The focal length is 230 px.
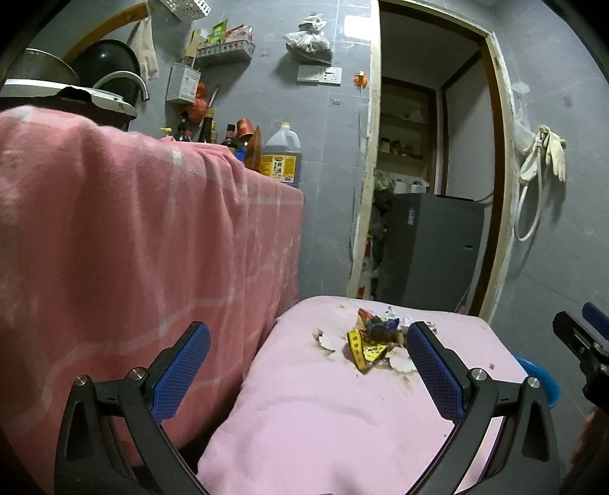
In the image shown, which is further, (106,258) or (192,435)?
(192,435)

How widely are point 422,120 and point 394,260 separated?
57.42 inches

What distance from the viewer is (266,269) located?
0.36 m

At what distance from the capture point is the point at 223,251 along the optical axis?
0.608 feet

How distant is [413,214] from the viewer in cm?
116.9

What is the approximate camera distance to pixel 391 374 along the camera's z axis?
0.26 meters

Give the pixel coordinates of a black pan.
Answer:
(107,69)

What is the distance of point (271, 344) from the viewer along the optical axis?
33.1 cm

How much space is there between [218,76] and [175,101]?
24.9 centimetres

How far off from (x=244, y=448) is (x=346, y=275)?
0.74 m

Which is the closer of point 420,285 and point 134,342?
point 134,342

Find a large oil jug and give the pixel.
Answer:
[281, 156]

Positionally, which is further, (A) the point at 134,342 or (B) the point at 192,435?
(B) the point at 192,435

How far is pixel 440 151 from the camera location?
5.515 ft

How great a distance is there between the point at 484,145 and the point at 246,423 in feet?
5.70

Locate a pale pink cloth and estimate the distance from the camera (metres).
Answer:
(324, 419), 0.196 metres

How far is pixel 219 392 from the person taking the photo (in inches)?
8.61

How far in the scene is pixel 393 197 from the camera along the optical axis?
1.49 m

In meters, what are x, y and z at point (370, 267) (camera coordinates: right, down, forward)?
(0.502, 0.090, 1.757)

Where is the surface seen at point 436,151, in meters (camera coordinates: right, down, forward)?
(1.175, -0.946, 1.710)

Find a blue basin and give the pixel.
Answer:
[542, 381]
